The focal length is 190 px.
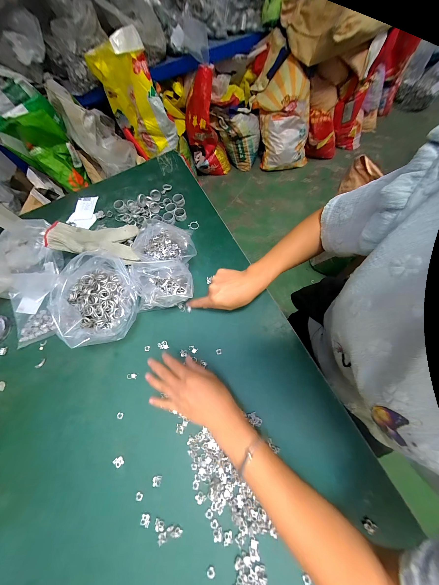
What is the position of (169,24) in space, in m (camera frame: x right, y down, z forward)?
(-0.275, -1.463, 1.059)

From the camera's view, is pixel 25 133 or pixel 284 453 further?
pixel 25 133

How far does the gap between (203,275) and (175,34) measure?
5.051 ft

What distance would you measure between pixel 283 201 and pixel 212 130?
0.68 meters

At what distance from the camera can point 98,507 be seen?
0.29 m

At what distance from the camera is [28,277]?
41.6 cm

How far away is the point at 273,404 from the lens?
32.8 cm

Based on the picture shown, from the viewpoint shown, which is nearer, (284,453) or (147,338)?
(284,453)

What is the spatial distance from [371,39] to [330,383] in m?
1.56

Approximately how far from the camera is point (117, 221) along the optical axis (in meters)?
0.49

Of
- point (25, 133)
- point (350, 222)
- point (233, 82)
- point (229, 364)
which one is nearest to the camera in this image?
point (350, 222)

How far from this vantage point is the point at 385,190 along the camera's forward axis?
20.3cm

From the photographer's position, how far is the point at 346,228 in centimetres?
28.9

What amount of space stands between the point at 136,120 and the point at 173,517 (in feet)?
5.17

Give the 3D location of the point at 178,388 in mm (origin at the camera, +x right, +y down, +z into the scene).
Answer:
(-61, 142, 287)

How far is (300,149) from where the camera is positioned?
1400 mm

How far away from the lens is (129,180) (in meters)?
0.53

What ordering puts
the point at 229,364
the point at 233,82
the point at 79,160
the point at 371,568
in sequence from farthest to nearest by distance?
the point at 233,82
the point at 79,160
the point at 229,364
the point at 371,568

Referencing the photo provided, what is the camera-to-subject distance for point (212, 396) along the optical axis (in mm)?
275

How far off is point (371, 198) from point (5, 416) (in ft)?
2.25

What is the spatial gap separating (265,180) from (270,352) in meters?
1.49

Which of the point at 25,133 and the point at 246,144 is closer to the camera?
the point at 25,133

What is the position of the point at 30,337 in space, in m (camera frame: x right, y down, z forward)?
(-0.381, 0.091, 0.390)
